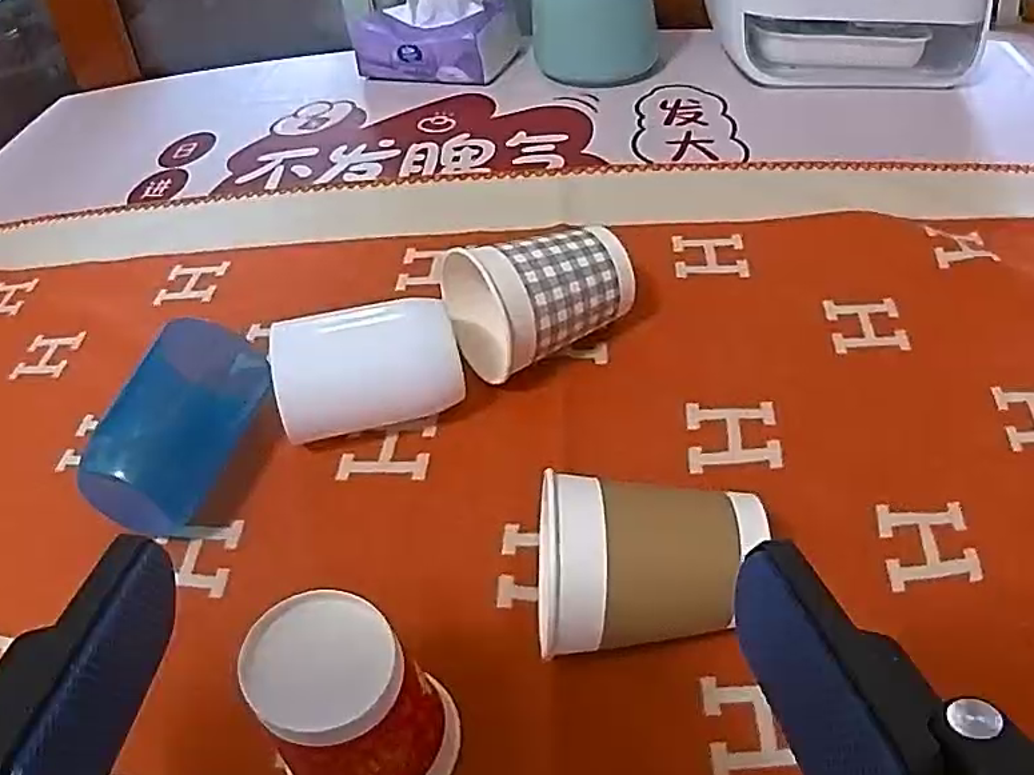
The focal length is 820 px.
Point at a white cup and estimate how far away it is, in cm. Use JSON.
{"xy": [367, 366], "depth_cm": 40.4}
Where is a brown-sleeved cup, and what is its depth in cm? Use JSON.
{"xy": [647, 559], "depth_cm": 28.7}
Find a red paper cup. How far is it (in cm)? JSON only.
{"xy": [354, 712], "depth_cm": 23.7}
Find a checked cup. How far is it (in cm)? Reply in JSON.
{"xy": [541, 292], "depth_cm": 41.3}
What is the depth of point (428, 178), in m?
0.626
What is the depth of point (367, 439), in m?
0.431
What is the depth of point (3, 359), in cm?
53.6
